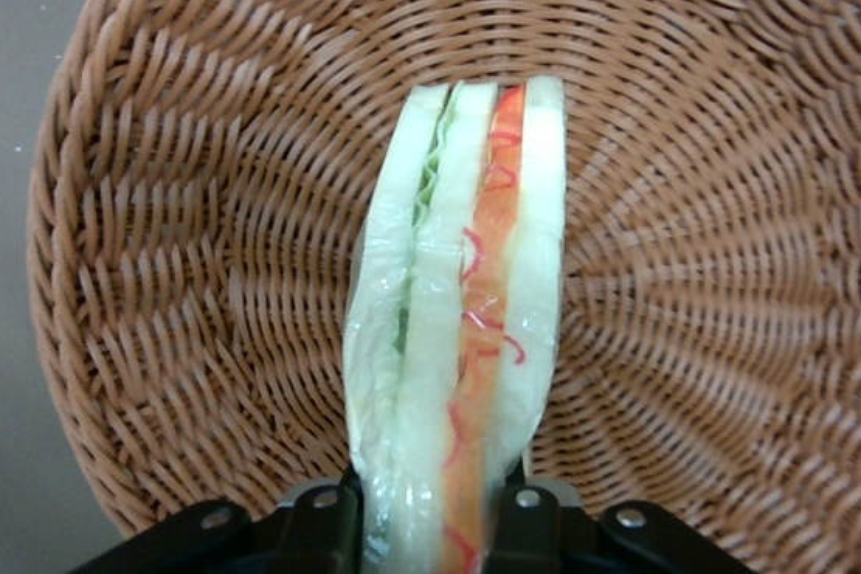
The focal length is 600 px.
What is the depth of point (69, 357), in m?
0.183
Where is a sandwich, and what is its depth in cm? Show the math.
Position in the image: (455, 376)
Endpoints: (345, 340), (553, 358)
Size in the image = sqrt((553 - 345)^2 + (358 - 340)^2) = 209 px
Real size ≈ 5.0 cm
Distance = focal length * real size / size in the image = 600 * 5.0 / 209 = 14.4 cm
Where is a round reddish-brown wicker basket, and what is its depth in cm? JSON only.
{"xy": [191, 221], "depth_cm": 21.1}
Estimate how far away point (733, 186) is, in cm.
20.5
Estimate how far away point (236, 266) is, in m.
0.221
